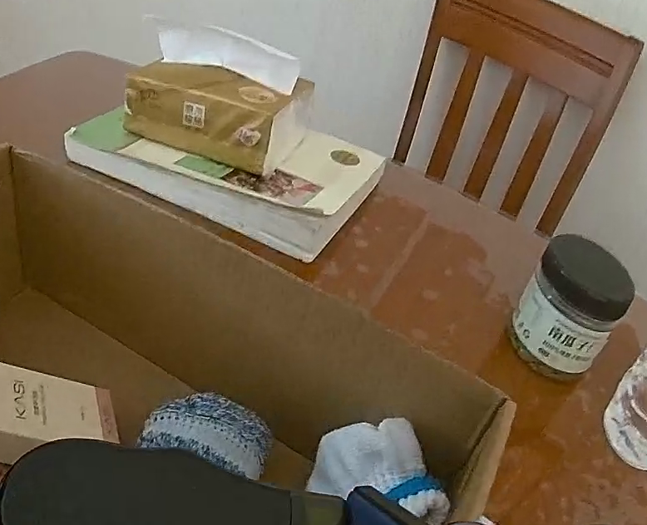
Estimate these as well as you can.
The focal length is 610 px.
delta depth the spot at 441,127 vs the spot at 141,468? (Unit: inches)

42.1 in

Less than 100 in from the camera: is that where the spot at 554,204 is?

yes

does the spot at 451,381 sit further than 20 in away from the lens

no

